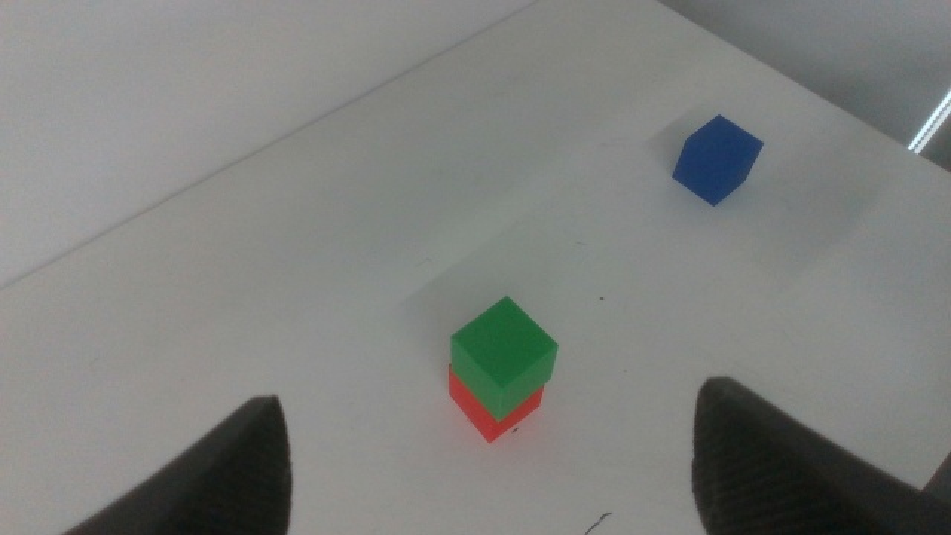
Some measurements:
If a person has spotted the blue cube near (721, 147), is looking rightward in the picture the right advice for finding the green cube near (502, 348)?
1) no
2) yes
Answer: 1)
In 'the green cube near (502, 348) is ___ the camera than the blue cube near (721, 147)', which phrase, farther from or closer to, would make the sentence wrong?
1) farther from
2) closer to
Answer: 1)
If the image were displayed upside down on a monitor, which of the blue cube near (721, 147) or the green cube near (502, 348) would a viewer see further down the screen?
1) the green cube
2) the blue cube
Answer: 2)
